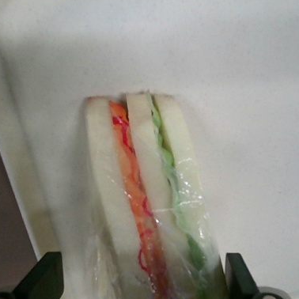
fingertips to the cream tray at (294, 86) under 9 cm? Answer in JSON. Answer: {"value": false}
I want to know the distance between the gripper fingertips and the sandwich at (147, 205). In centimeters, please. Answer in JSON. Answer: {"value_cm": 4.5}
